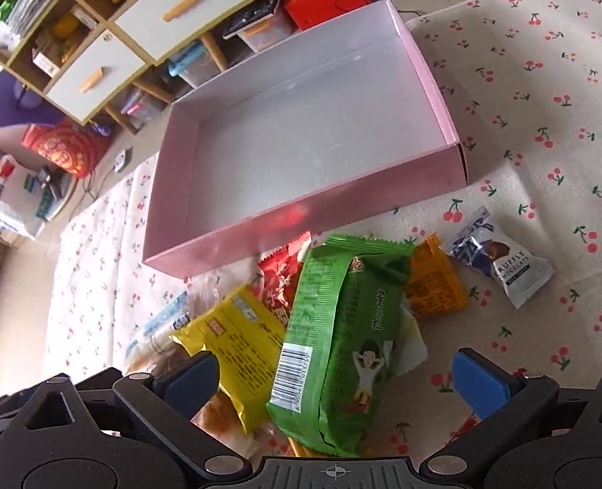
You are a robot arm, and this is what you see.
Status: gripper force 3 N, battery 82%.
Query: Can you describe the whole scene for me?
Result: An open, empty pink box sits on a pale tablecloth with a cherry print, with several colourful wrapped packets in front of it. The two jaws of a gripper reach in from the bottom of the photo. Behind the table there is furniture with white drawers and some storage tubs.
Query: What margin of depth does the yellow pack at x=239, y=344 have over the green pack at x=341, y=344? Answer in mm.
Result: 54
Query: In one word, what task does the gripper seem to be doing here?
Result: Packing
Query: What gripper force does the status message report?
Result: 3 N
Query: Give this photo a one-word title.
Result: Snacks
